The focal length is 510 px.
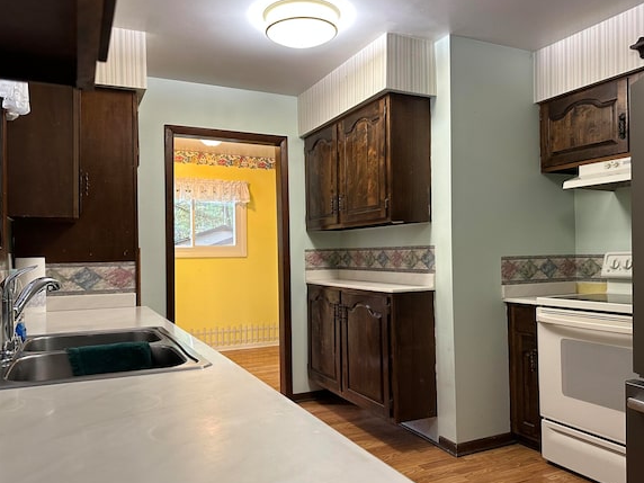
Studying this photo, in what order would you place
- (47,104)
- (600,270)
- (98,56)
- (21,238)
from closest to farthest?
(98,56) → (47,104) → (21,238) → (600,270)

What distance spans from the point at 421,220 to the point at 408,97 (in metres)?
0.70

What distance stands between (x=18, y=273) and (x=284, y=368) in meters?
2.65

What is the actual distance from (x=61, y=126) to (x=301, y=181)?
76.0 inches

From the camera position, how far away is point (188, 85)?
348cm

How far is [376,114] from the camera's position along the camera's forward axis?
298 cm

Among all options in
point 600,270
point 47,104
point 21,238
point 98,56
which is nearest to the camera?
point 98,56

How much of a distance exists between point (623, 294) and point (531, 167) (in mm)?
866

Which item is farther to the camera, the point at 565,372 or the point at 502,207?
the point at 502,207

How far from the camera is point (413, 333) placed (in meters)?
2.87

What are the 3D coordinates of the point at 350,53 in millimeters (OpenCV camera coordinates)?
(170, -1119, 3047)

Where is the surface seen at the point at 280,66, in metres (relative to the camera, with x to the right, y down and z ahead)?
(-0.26, -1.10, 3.22)

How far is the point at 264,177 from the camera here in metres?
6.04

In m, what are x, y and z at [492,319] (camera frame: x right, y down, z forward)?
(0.96, 0.44, 2.90)

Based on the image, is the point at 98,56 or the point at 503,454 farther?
the point at 503,454

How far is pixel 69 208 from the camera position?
7.31ft

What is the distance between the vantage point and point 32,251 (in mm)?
2597

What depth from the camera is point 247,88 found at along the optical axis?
11.9 feet

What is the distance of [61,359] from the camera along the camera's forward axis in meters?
1.48

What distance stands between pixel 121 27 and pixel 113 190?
851 mm

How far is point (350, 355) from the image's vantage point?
322 cm

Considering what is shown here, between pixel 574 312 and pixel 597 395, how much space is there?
383 mm

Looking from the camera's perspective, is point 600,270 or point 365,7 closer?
point 365,7
